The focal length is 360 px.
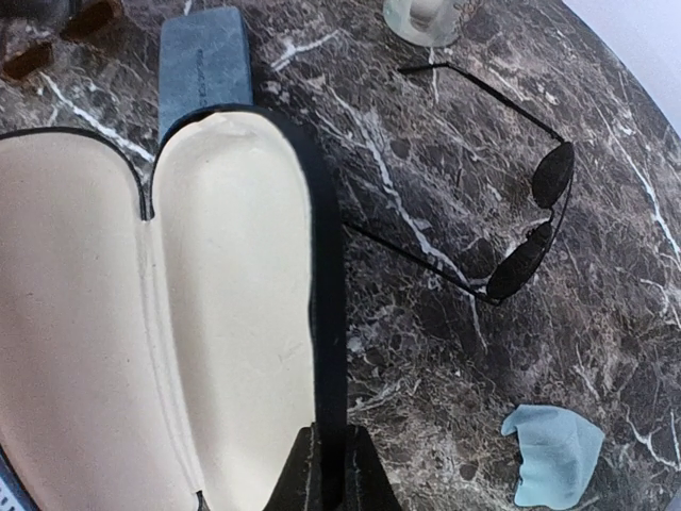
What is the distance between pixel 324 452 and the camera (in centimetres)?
7.5

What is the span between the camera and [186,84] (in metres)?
0.22

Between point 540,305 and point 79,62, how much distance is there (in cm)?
46.3

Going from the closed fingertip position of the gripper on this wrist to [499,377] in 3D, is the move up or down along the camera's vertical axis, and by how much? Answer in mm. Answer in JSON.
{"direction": "down", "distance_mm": 37}

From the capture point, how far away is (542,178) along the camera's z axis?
0.25 meters

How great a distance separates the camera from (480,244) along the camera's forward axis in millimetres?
254

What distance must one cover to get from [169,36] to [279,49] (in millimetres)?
91

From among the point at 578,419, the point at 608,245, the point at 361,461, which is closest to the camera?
the point at 361,461

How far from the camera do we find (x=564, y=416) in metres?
0.23

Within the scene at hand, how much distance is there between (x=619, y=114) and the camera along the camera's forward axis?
28.8 cm

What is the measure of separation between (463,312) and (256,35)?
0.917ft

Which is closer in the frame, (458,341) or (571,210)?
(458,341)

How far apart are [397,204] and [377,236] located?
0.092 ft

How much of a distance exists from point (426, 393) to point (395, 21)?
29.7 cm

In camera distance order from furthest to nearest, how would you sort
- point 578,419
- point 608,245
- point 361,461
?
point 608,245
point 578,419
point 361,461

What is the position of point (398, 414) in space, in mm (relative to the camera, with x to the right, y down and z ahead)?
(47, 109, 232)

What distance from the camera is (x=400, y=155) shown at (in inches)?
10.24

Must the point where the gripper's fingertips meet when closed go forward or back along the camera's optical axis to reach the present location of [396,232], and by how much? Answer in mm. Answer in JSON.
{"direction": "forward", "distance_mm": 157}

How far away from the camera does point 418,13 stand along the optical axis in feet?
0.64

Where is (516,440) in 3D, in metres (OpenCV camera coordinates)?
(0.144, 0.142, 0.232)

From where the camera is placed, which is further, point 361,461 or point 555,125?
point 555,125

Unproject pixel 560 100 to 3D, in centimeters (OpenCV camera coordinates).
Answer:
(22.1, -15.0, 28.2)

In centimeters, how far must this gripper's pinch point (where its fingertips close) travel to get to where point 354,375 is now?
14.4

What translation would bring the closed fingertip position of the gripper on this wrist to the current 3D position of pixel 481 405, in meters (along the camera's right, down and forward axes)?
(0.110, 0.056, 0.142)

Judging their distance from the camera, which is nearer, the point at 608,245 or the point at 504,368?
the point at 504,368

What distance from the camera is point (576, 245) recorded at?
26.0cm

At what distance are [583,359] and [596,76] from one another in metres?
0.30
